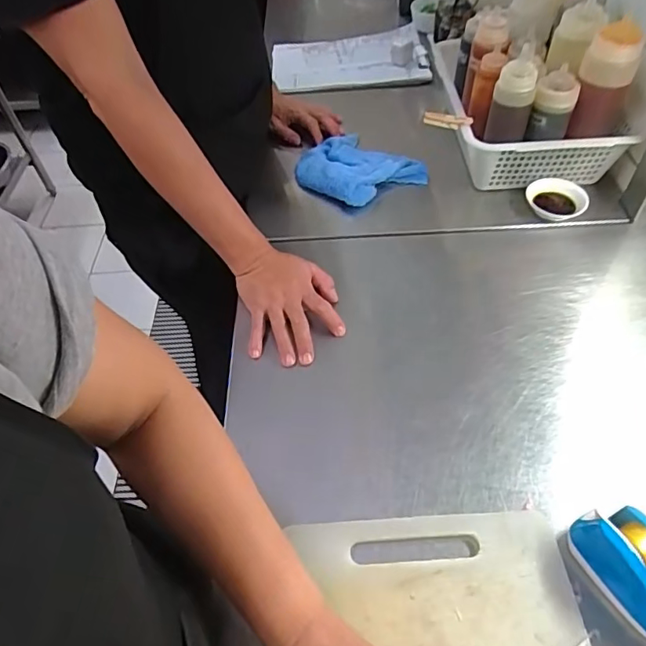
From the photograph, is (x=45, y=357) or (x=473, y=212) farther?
(x=473, y=212)

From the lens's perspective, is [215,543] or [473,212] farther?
[473,212]

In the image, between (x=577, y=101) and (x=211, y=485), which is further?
(x=577, y=101)

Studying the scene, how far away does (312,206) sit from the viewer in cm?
88.2

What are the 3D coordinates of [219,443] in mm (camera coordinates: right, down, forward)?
(-81, 95, 400)

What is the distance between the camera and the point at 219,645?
43.4cm

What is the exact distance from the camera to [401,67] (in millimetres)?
1064

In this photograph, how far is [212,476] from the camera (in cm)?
39.2

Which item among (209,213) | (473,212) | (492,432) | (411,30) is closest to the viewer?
(492,432)

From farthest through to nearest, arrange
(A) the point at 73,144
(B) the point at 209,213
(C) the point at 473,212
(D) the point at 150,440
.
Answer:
(C) the point at 473,212 > (A) the point at 73,144 > (B) the point at 209,213 > (D) the point at 150,440

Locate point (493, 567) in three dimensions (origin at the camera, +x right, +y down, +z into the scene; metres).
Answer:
(0.156, 0.223, 0.465)

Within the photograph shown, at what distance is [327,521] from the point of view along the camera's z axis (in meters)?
0.502

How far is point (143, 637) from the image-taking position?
0.234 m

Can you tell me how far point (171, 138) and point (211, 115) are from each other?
1.077ft

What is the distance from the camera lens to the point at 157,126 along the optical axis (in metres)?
0.559

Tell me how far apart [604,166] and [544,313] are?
0.289 meters

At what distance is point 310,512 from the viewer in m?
0.507

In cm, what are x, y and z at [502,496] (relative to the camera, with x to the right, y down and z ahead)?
(18.1, 17.5, 51.3)

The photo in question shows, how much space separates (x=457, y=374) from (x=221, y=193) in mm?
368

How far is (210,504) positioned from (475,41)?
810 millimetres

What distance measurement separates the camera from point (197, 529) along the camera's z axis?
38.9cm

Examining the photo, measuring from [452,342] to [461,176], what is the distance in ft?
1.013

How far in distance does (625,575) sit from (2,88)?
7.634 ft
